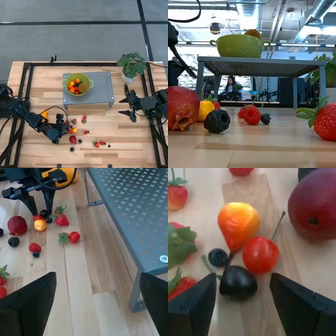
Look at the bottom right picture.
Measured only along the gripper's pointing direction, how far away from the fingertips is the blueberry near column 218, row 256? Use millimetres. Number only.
14
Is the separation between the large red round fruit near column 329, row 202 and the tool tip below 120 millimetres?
yes
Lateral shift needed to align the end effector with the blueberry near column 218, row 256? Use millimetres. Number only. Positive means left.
21
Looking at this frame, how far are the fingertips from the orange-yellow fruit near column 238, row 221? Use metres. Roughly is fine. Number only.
0.04
